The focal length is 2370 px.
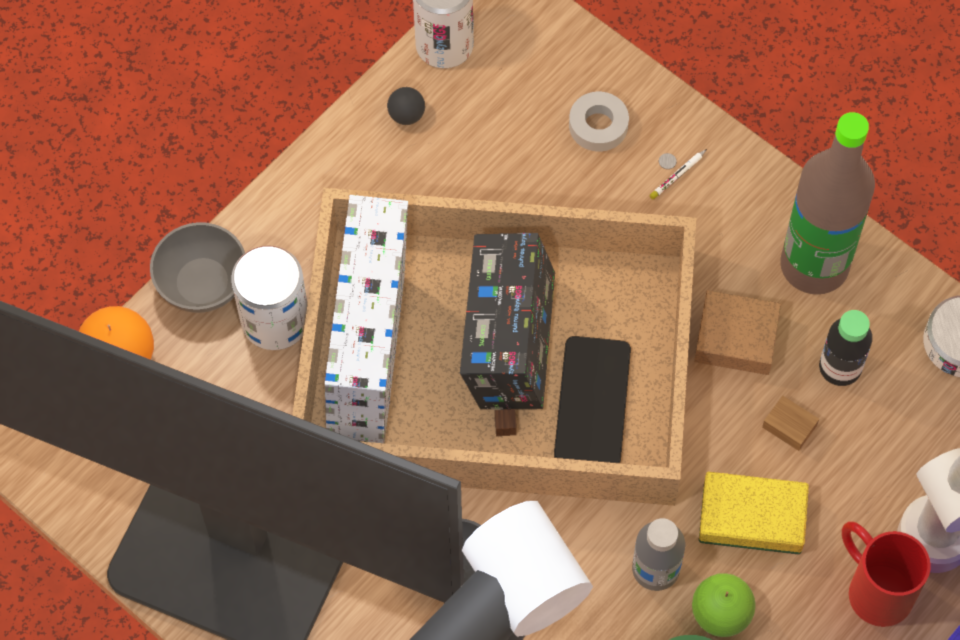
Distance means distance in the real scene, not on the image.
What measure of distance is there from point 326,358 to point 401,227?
20.8 centimetres

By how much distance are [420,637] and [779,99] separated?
162.1 cm

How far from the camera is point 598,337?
2.546 meters

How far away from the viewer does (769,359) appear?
8.216ft

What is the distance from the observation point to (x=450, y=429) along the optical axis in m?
2.502

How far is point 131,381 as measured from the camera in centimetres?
208.1

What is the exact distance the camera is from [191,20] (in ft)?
11.488

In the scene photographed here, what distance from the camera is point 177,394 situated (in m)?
2.062

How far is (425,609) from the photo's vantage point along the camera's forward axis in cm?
242.1

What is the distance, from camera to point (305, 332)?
8.107 ft

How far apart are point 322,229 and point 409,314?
0.439 ft

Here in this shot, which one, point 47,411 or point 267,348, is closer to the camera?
point 47,411

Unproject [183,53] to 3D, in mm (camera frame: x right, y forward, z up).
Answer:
(-435, 3477, 391)

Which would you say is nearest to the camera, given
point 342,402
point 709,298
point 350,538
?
point 350,538

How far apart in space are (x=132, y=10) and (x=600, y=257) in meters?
1.191

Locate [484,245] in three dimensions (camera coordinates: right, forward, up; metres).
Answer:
(0.005, 2.490, 0.078)

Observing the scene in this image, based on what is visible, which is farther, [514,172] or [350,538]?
[514,172]
